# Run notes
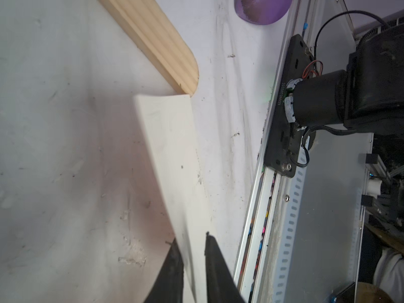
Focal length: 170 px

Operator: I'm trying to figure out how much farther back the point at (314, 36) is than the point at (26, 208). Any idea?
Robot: ~21.6 cm
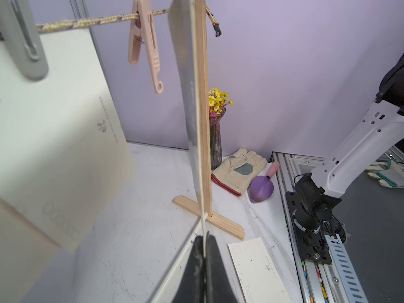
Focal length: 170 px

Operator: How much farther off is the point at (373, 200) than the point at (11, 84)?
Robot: ~44.7 cm
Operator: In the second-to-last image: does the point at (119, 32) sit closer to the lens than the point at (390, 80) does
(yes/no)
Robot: yes
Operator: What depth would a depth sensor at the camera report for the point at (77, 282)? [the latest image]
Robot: ~37.6 cm
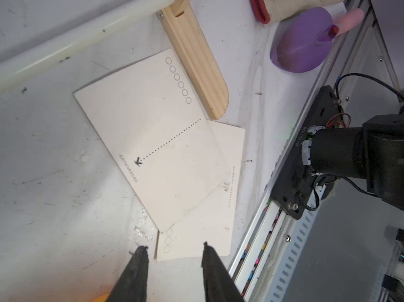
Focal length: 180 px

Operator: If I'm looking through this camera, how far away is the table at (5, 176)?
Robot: ~11.4 cm
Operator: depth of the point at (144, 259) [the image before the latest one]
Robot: ~41.0 cm
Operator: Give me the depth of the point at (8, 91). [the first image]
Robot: ~9.0 cm
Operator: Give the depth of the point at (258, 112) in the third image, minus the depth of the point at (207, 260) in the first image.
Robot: 17.3 cm
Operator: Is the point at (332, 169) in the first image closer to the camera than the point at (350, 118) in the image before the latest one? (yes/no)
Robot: yes
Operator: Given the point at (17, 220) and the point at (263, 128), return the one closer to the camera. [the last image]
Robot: the point at (17, 220)
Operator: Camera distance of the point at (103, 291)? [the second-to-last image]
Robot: ~36.3 cm
